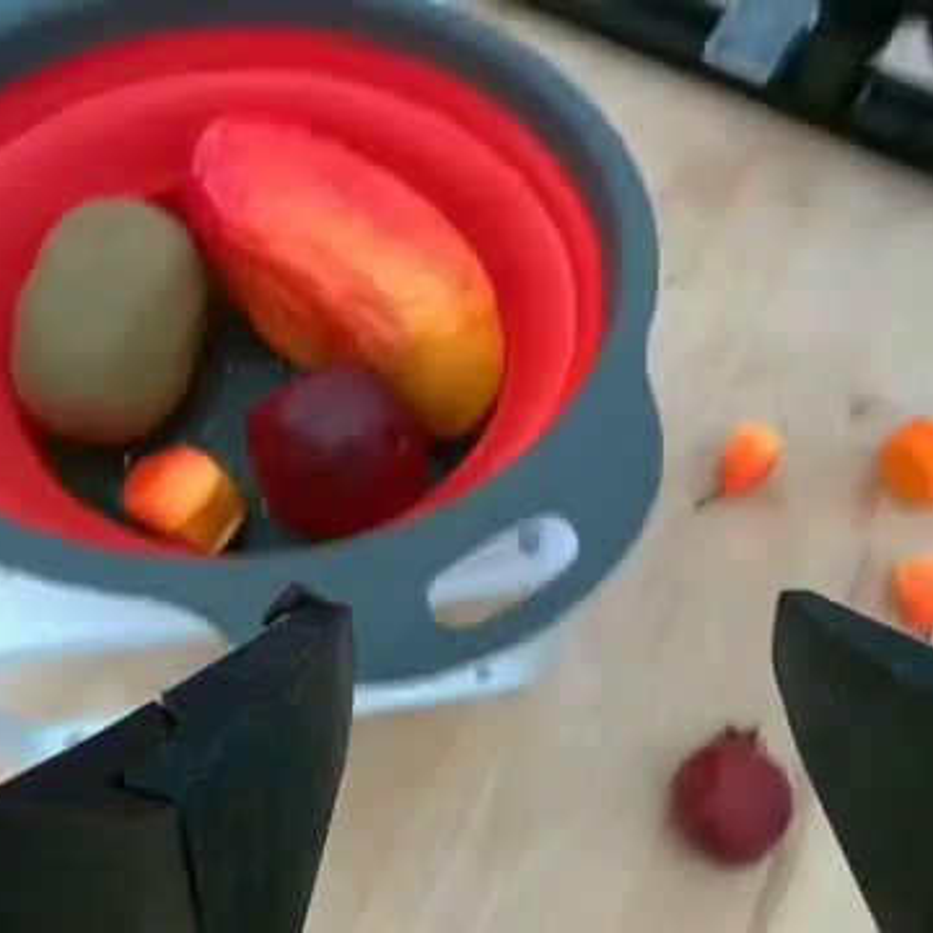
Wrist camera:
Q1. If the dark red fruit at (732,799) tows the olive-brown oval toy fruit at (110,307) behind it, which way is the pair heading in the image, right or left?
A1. Right

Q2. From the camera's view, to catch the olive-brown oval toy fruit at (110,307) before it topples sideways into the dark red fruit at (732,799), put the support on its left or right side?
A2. Right

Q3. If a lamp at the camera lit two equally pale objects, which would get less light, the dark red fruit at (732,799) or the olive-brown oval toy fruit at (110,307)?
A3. The dark red fruit

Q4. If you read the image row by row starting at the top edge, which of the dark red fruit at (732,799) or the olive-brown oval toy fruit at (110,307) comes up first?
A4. The olive-brown oval toy fruit

